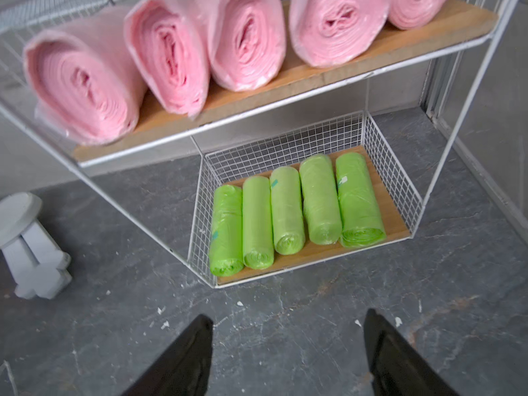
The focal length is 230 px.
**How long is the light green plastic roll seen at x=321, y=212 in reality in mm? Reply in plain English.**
Somewhere around 137 mm.

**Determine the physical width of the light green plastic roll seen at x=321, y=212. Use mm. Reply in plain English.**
48 mm

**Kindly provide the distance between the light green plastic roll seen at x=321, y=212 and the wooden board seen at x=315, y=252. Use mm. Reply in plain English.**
Around 62 mm.

